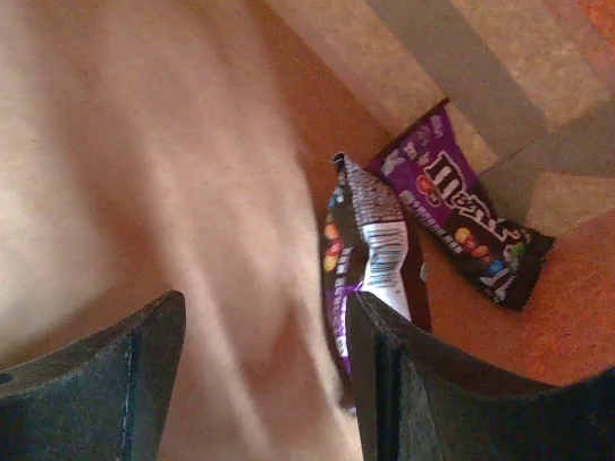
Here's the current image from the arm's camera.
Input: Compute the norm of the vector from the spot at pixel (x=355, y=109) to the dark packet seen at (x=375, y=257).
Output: About 112 millimeters
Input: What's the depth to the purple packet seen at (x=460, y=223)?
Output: About 265 millimeters
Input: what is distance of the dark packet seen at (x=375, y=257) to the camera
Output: About 192 millimeters
